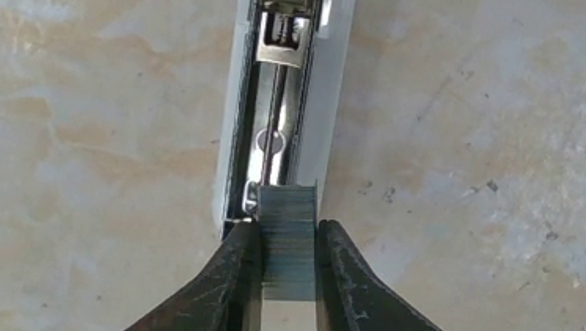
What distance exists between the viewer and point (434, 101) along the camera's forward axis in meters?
0.183

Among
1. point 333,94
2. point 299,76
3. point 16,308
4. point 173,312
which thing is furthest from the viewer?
point 16,308

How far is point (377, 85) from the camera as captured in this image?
18.4 centimetres

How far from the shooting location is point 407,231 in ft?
0.636

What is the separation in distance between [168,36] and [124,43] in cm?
1.3

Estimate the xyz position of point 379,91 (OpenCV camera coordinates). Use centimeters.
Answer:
(2.4, -2.0, 18.4)

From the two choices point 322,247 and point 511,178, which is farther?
point 511,178

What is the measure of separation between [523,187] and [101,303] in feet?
0.428

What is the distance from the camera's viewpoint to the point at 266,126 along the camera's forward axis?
0.166 meters

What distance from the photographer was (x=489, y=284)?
0.195m

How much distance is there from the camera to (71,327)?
216 millimetres

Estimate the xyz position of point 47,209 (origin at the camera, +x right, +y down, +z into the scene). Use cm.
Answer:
(-7.3, 1.3, 20.6)

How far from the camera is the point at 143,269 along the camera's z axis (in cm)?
20.7

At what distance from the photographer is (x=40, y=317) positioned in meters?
0.216

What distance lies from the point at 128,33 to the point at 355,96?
0.215ft

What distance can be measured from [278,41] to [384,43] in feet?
0.127

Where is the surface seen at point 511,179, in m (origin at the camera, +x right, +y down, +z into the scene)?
(0.060, 0.004, 0.186)

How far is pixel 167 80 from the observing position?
0.191 m

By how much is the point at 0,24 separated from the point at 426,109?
0.399ft

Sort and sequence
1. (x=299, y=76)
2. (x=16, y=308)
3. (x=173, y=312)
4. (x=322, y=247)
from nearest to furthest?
(x=173, y=312) → (x=322, y=247) → (x=299, y=76) → (x=16, y=308)

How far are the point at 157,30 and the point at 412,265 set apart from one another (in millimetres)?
98

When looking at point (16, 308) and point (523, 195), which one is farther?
point (16, 308)

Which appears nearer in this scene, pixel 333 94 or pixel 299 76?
pixel 299 76
